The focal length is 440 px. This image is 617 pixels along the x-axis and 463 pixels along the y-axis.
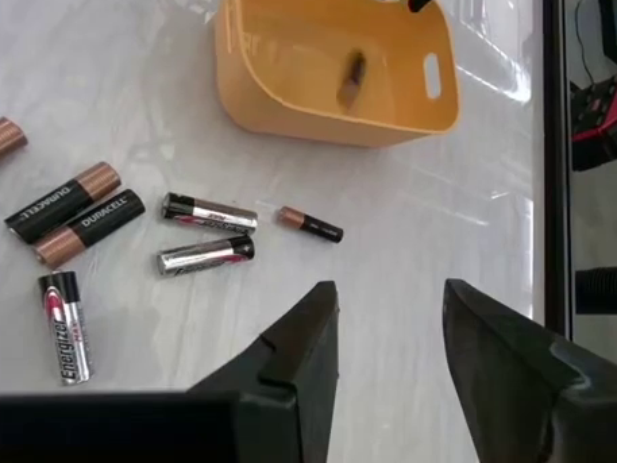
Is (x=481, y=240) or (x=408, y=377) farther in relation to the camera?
(x=481, y=240)

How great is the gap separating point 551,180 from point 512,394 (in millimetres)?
441

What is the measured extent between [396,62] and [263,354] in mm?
308

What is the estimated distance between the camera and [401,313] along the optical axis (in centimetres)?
31.2

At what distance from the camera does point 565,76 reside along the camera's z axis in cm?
48.0

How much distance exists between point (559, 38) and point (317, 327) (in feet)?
1.829

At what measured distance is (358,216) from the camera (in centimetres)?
30.7

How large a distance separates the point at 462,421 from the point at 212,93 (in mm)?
291

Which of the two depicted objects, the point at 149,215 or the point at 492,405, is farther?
the point at 149,215

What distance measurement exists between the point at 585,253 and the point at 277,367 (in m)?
2.308

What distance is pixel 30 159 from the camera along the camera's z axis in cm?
21.3

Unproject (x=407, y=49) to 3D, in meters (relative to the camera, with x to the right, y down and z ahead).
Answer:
(0.073, -0.134, 0.322)

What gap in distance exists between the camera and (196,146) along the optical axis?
0.836ft

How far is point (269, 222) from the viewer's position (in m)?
0.271

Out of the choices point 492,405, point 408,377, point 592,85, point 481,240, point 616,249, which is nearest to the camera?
point 492,405

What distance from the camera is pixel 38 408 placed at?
0.037 metres

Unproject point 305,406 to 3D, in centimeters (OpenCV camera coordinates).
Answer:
(0.0, 2.8, 7.1)

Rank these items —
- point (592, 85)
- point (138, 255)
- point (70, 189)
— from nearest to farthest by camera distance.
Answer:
point (70, 189) < point (138, 255) < point (592, 85)

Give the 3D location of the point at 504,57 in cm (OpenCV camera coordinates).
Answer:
(20.3, -18.0, 44.3)

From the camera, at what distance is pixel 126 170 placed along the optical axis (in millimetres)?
233

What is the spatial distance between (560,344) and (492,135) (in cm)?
37.8

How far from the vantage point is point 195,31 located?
0.266 metres

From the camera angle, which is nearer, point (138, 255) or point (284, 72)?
point (138, 255)
